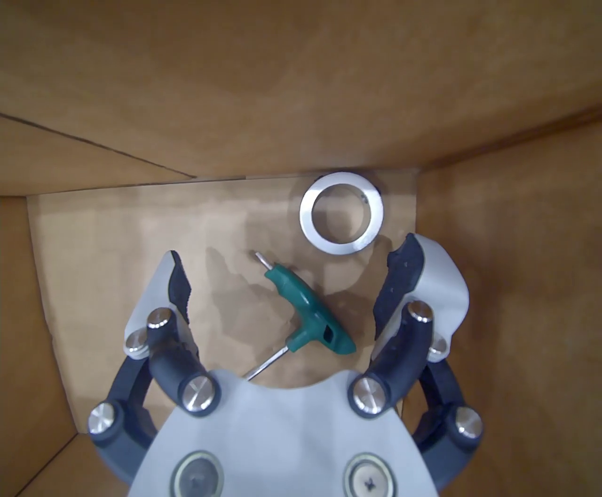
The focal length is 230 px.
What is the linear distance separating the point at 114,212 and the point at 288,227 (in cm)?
12.9

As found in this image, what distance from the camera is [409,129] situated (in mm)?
75

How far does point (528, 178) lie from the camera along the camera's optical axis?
7.5 cm

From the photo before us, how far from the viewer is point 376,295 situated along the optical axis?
0.16m

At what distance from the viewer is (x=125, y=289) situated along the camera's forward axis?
0.545 feet

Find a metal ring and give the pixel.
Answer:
[340,218]

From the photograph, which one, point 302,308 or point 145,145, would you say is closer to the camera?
point 145,145

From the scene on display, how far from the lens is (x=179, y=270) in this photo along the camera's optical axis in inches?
4.18

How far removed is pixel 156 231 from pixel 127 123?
11.6 cm

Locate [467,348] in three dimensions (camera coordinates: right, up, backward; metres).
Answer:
(0.083, -0.053, -0.102)

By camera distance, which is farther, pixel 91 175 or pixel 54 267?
pixel 54 267

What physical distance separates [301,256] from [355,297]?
0.160 ft

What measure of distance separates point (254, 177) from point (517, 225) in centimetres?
13.9

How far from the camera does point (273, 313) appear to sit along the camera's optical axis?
0.16m

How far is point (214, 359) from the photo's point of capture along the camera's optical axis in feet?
0.55

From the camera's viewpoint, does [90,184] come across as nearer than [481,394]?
No

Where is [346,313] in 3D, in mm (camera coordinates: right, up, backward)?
(37, -55, -161)

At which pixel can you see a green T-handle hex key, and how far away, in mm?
(310, 308), 147 mm

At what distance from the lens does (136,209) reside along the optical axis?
16.0cm
